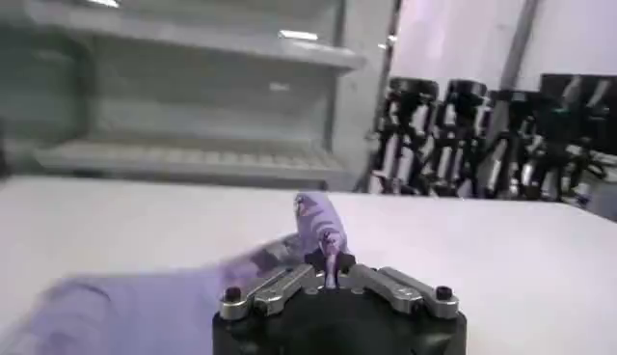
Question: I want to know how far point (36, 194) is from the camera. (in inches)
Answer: 18.7

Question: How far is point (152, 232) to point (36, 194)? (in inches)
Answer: 8.7

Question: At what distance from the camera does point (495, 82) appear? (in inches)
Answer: 69.9

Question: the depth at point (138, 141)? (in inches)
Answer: 43.5

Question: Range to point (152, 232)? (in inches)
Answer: 16.2

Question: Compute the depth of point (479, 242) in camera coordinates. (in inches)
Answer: 19.9

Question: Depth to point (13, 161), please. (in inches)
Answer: 30.9

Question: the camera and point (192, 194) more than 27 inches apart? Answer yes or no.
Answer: No

